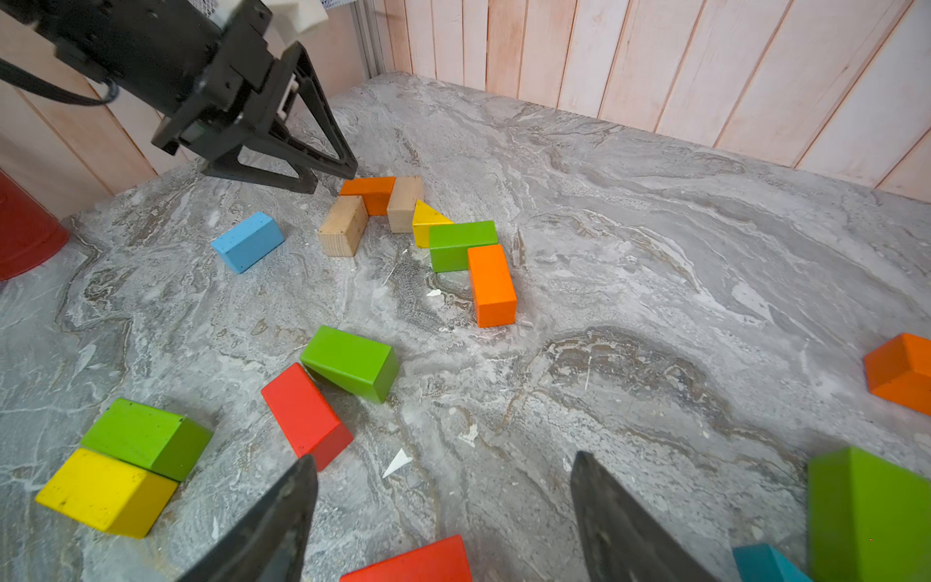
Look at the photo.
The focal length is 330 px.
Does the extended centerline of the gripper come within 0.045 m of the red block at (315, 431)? No
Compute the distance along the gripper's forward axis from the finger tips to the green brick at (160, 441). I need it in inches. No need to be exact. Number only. 3
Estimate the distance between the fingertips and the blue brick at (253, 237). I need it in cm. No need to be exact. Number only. 32
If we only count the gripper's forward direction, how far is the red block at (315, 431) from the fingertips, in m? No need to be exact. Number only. 0.08
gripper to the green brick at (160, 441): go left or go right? left
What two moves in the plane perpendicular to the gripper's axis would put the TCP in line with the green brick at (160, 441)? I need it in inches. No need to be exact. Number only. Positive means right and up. -7, -3
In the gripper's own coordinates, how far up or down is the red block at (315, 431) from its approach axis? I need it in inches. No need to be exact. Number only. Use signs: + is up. -3
